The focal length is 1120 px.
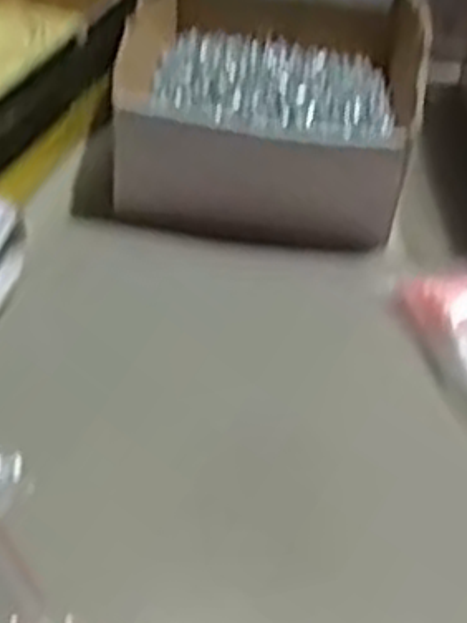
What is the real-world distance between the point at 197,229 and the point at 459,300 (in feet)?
0.49

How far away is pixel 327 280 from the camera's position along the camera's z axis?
1.895 ft

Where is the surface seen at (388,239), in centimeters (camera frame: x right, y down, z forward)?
(8.4, -3.9, 61.0)

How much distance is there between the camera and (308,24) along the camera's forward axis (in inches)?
30.23

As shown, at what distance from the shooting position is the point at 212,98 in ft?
2.29

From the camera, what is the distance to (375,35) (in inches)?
30.22

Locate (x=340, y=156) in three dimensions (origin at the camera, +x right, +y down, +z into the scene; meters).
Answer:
(0.055, -0.079, 0.577)

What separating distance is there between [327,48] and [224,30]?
7.0cm

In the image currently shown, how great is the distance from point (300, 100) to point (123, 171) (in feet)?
0.49

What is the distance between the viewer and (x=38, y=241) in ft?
1.92

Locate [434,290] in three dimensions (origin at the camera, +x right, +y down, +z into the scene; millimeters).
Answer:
(98, -10, 544)

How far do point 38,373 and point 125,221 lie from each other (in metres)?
0.14

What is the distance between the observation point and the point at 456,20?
77.5 centimetres

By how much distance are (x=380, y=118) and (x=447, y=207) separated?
0.280ft

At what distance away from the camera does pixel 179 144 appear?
1.912 feet

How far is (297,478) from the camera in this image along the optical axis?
0.46m

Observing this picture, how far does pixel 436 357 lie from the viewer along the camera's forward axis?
519 mm

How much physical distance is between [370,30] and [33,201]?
28.2 cm
